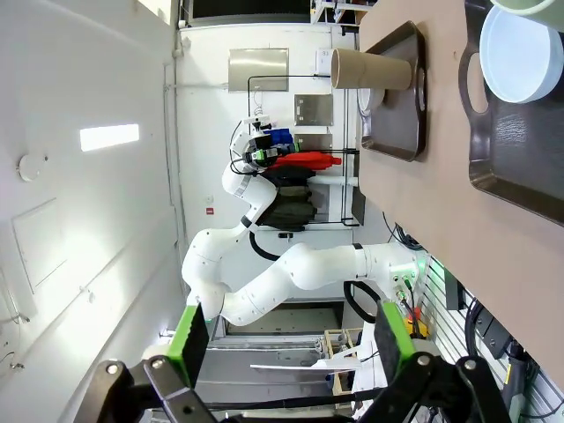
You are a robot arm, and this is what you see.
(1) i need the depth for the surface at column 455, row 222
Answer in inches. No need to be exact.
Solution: 18 in
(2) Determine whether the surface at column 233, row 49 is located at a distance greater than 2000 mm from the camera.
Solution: yes
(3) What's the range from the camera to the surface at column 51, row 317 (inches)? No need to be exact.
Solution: 68 in
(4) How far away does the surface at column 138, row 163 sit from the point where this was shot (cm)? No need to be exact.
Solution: 340 cm
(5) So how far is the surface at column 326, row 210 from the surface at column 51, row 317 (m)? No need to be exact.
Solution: 3.92 m
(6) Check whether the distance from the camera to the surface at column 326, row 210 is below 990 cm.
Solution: yes
